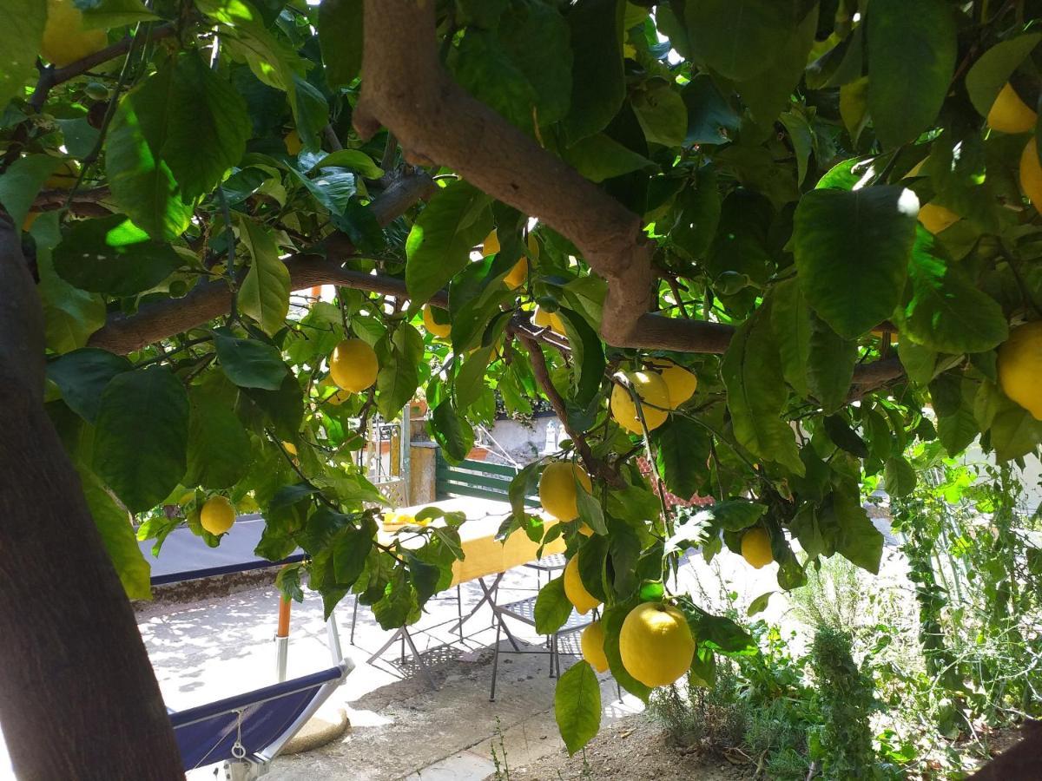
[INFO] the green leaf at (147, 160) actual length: 12.0 centimeters
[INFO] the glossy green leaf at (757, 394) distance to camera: 96.6 centimeters
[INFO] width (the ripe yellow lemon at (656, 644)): 7.3 centimeters
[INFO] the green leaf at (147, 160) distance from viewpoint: 90.4 centimeters
